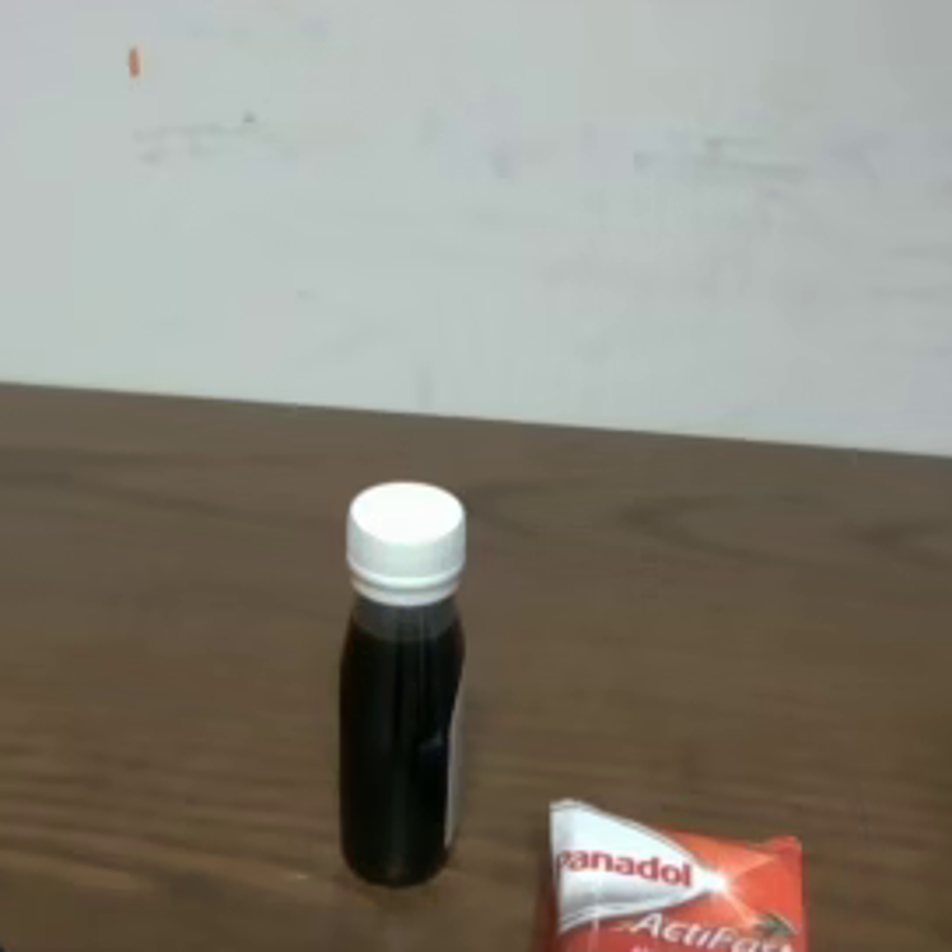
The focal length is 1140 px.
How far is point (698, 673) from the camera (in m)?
0.426
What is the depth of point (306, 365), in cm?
58.7
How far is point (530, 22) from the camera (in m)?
0.499
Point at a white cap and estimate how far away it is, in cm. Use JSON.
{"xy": [407, 516], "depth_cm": 28.1}
